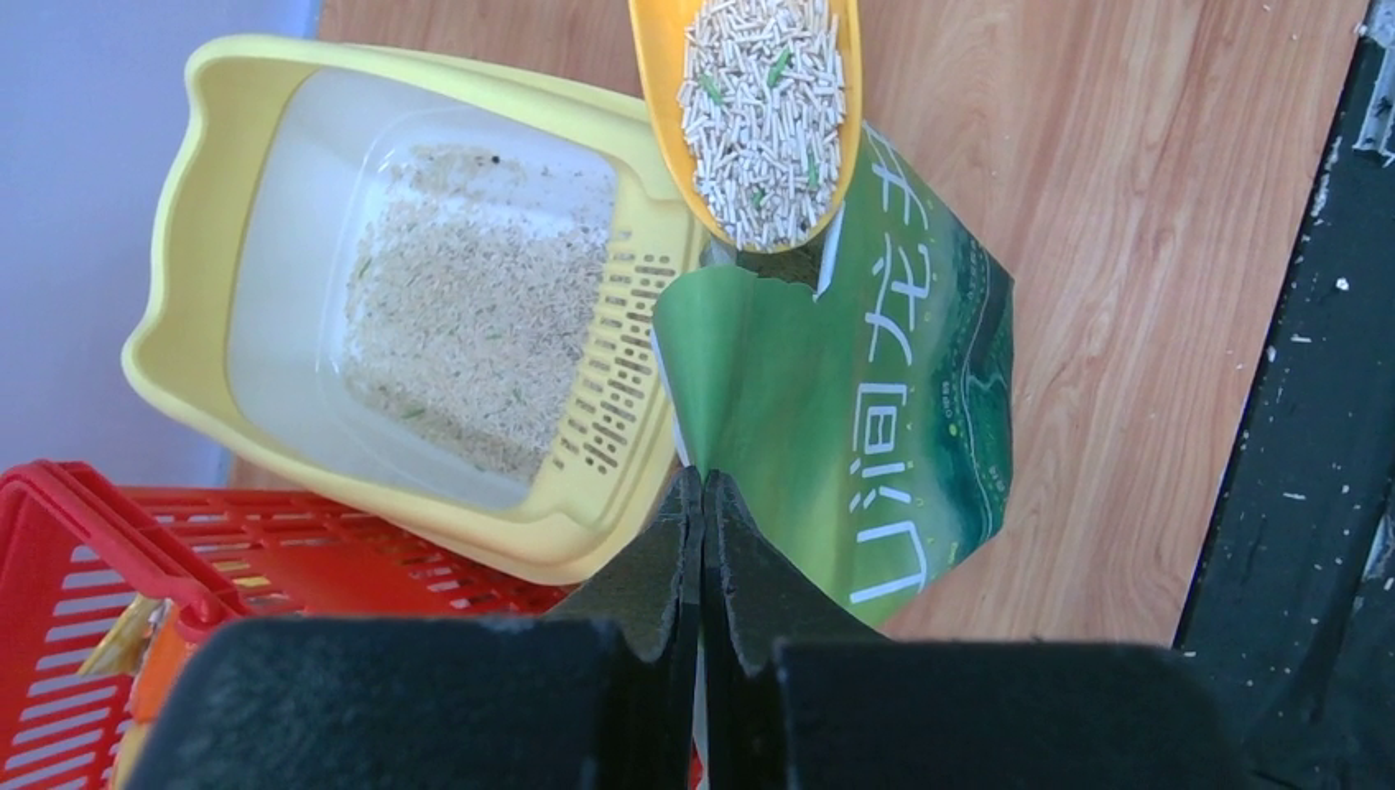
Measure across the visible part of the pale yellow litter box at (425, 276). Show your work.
Physical span ≈ 25.3 cm
Opposite edges: (373, 512), (474, 63)
Span in the image = √((474 − 373)² + (512 − 63)²) = 460 px
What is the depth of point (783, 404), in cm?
18.4
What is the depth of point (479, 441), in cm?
51.9
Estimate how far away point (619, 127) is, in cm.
37.5
